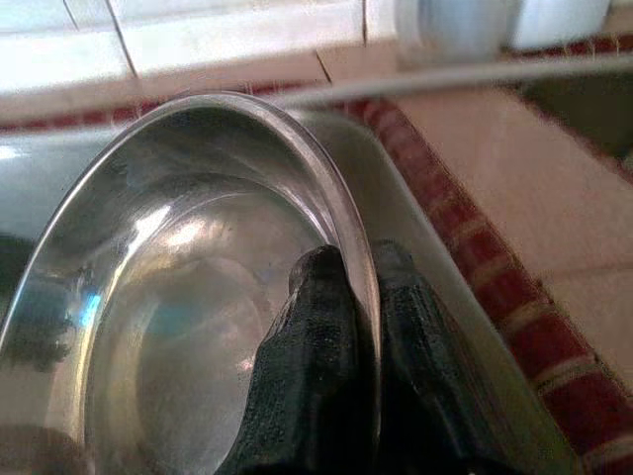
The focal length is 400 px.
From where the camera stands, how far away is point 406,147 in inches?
8.38

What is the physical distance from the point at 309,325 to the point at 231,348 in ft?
0.25

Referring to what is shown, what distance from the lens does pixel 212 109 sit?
0.11 metres

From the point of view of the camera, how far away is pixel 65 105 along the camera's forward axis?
28.3 cm

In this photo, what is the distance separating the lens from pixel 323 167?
83 mm

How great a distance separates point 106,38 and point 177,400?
283 millimetres

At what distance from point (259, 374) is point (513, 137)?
202mm

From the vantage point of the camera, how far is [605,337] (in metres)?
0.12

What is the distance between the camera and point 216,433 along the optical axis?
122mm

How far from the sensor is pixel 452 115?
0.23 metres

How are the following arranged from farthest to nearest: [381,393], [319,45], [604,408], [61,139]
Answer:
[319,45] → [61,139] → [604,408] → [381,393]

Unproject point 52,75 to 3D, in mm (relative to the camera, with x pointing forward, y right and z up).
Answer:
(307, -206, 120)

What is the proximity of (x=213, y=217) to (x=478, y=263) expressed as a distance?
101 millimetres

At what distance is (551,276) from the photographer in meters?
0.14

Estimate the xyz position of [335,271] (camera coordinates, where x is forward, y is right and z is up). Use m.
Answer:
(0.075, 0.004, -0.008)

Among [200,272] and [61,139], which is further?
[61,139]

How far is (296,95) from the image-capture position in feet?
0.86

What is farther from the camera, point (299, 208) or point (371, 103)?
point (371, 103)

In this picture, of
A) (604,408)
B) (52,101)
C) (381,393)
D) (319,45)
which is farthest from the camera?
(319,45)

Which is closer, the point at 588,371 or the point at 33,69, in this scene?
the point at 588,371

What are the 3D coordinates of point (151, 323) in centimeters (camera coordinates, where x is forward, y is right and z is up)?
(16.0, -6.7, -3.7)

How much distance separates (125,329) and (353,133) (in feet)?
0.53

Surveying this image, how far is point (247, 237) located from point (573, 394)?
0.11 meters
